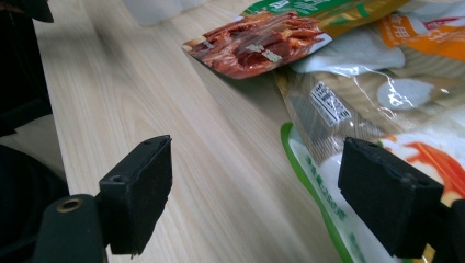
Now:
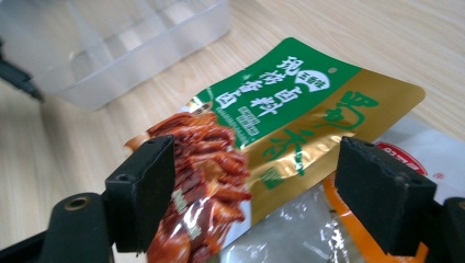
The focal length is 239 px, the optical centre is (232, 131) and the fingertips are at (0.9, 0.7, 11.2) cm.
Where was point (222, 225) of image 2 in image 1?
[302, 49]
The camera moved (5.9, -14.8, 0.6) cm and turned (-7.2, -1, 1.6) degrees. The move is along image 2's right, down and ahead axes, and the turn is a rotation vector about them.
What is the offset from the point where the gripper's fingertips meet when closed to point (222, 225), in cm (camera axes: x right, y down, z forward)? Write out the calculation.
In image 1: (302, 49)
Lens distortion: small
Without the rotation = (302, 49) rotated by (7.2, 1, -1.6) degrees = (308, 11)
Shift in y = 11 - 225 = -214 px
Pixels from centre = 11 - 131 = -120 px
Depth = (focal length * move down - pixels from centre * move ahead) / shift = (239 * (-14.8) - (-120) * 0.6) / (-214) = (-3537.2 - (-72)) / (-214) = -3465.2 / (-214) = 16.2 cm
Right of the camera = (x - centre x) * depth / focal length = (222 - 232) * 16.2 / 239 = -0.7 cm
Down from the camera = (y - centre y) * depth / focal length = (225 - 131) * 16.2 / 239 = 6.4 cm
From the fingertips = (right, down, depth) - fingertips = (-0.7, 6.4, 16.2) - (0.9, 0.7, 11.2) = (-1.6, 5.7, 5.0) cm
Between the fingers? no
